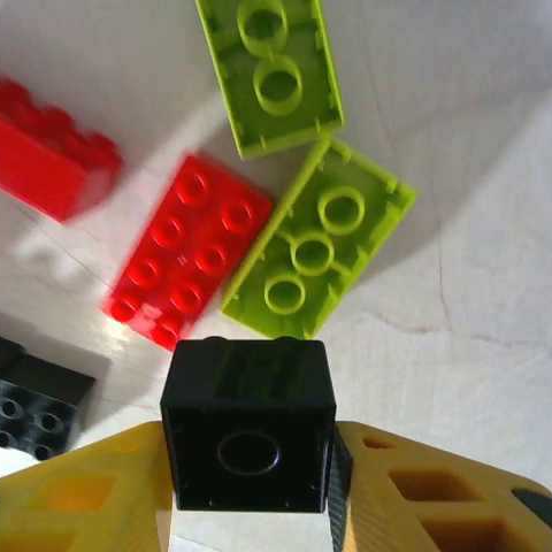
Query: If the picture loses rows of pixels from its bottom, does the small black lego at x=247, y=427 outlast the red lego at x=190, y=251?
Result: no
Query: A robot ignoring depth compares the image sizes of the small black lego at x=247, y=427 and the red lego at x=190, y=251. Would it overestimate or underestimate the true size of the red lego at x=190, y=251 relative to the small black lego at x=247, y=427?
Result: underestimate
